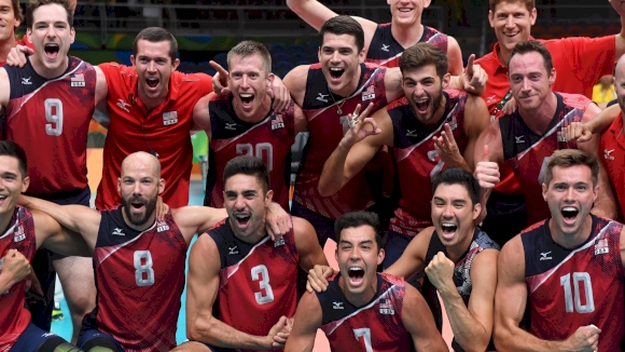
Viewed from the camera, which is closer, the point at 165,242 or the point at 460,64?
the point at 165,242

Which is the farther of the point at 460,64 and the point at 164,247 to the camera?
the point at 460,64

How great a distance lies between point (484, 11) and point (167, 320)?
13.4m

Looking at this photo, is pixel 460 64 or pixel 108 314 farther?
pixel 460 64

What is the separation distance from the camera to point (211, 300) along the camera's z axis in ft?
19.1

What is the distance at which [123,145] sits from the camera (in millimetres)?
6455

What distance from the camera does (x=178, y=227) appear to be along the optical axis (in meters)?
5.94

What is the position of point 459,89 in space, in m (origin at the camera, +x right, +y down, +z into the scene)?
(0.98, -0.58, 6.24)

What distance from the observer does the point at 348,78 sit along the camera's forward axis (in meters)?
6.22

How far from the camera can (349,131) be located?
19.1 ft

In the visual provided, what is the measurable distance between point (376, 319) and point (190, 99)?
6.77 ft

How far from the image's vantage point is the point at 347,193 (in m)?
6.59

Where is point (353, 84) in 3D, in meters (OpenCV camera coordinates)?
(0.28, -0.61, 6.28)

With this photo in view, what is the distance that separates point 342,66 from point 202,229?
1.40m

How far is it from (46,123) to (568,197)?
3.35 m

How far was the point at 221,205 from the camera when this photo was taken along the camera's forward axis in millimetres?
6601

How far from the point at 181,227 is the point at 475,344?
6.48 feet

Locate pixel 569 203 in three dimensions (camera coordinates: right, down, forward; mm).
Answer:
(1448, 155, 5283)

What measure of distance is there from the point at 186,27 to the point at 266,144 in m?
11.9

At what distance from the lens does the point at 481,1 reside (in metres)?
19.7

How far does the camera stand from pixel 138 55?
624 centimetres
